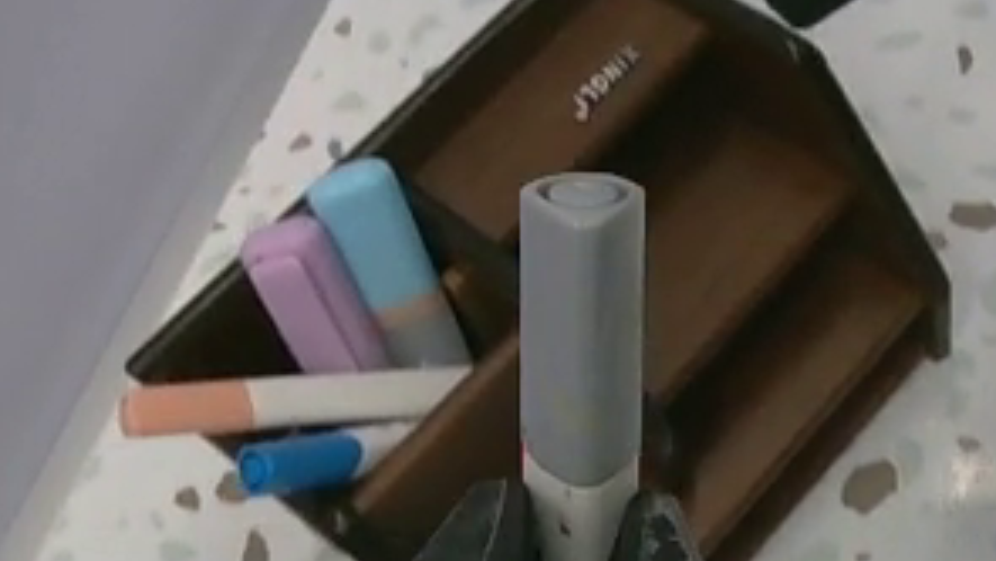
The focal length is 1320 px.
Find the true width of the grey cap. I need it in millimetres. Roughly is fine. Answer: Approximately 13 mm.
Given the grey cap and the organizer, return the one farther from the camera. Answer: The organizer.
Measure longest side of the grey cap. I need it in millimetres. Roughly is fine. Answer: Approximately 35 mm.
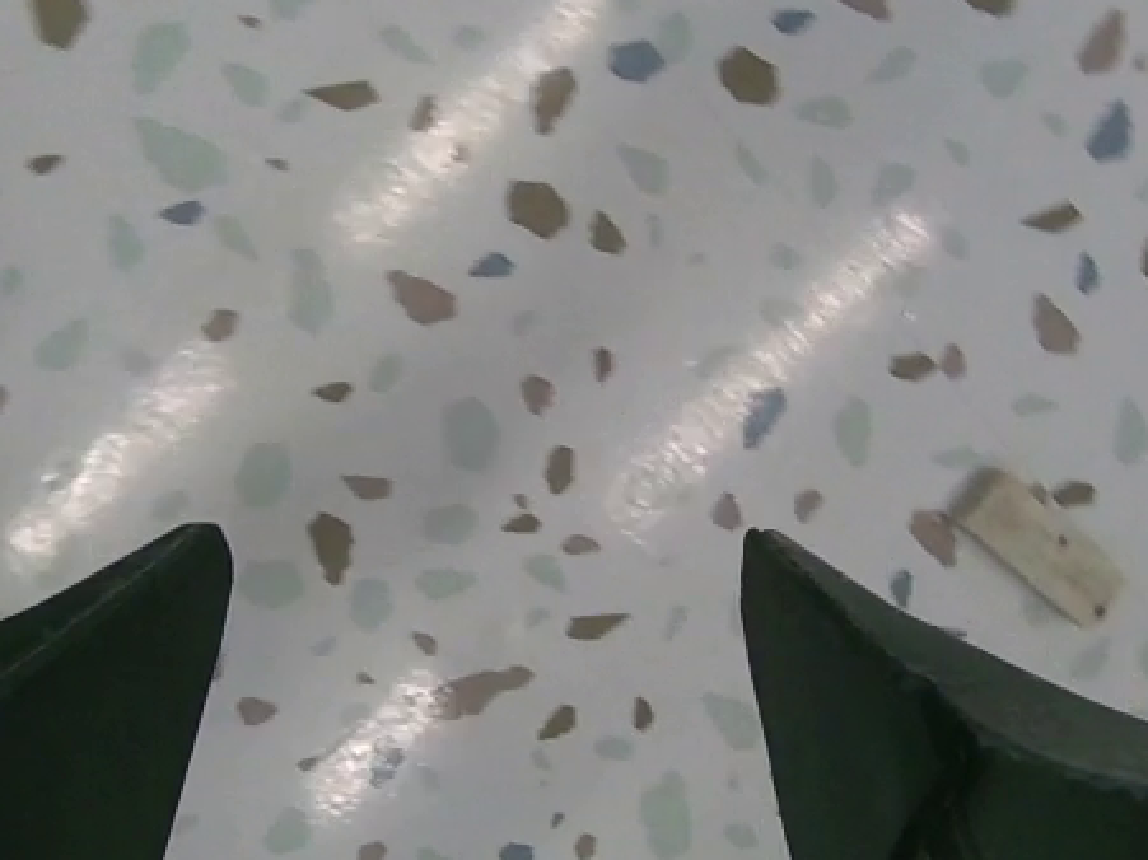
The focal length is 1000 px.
Find the true width of the small beige rectangular eraser stub. I need it in millimetres. Roughly is fine. Answer: Approximately 21 mm.
Measure longest side of the small beige rectangular eraser stub. I need it in millimetres. Roughly is fine. Answer: Approximately 55 mm.
